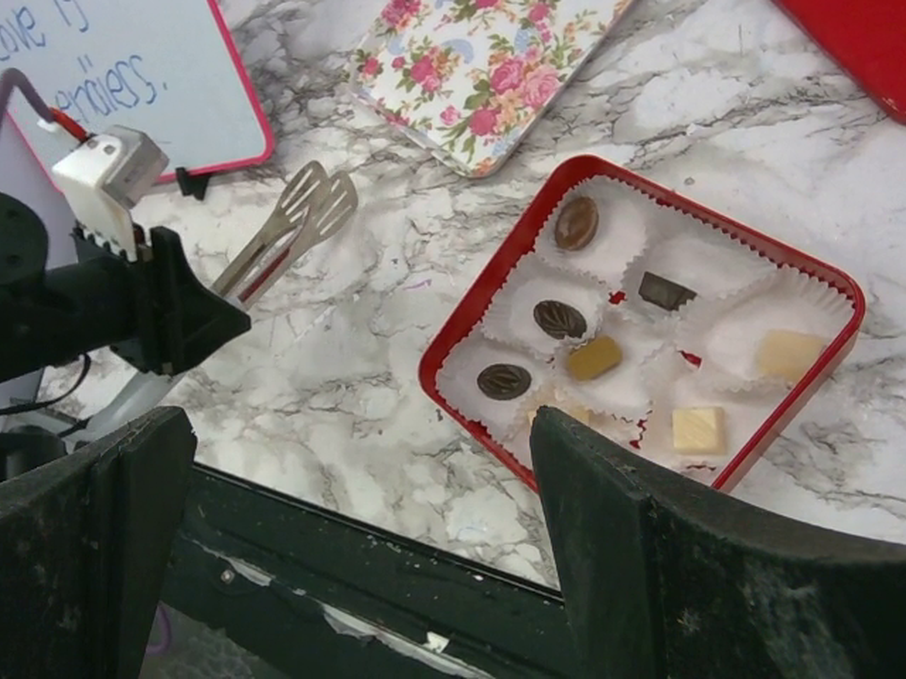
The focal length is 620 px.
[request] Range to the red box at pixel (578, 169)? Answer in mm. Roughly is fine. Write numbers in words.
[reply] three hundred ninety-two millimetres
[request] Work out how far left or right the chocolate at pixel (503, 381) is from the claw. Answer in mm. Roughly is fine. Write numbers in words.
[reply] right ninety millimetres
[request] fingertips to the chocolate at pixel (503, 381), forward component along the approach axis only? Answer in mm. Roughly is fine. Write numbers in words.
[reply] one hundred sixty-nine millimetres
[request] Tell me whether the red box at pixel (578, 169) is left or right of the end effector.
[reply] right
